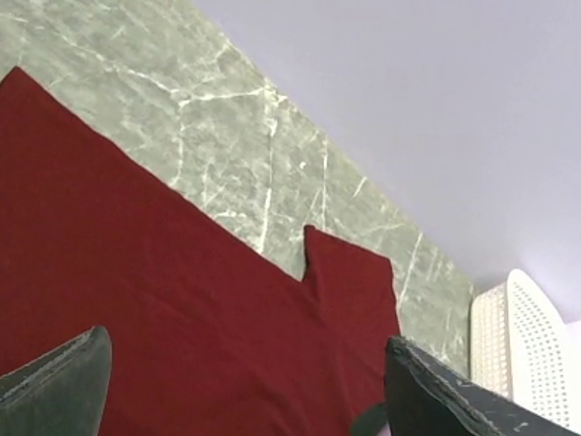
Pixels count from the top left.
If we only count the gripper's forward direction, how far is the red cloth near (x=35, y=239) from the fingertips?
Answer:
8.8 in
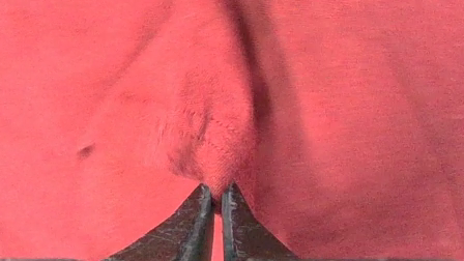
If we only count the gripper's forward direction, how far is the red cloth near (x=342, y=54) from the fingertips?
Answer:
1.1 in
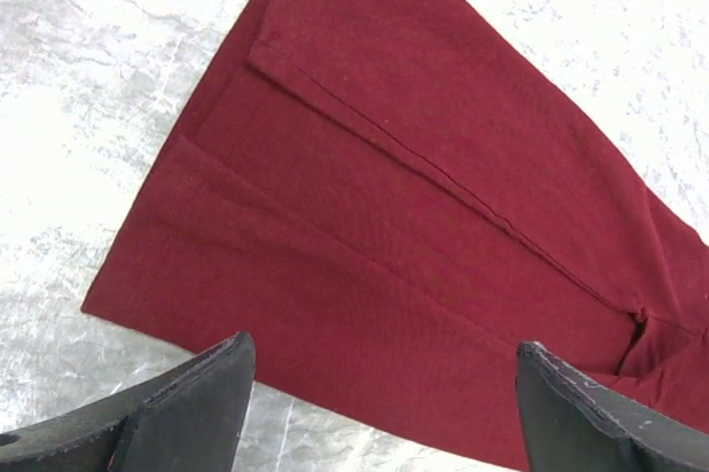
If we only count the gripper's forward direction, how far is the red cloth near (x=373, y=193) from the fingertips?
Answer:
6.1 in
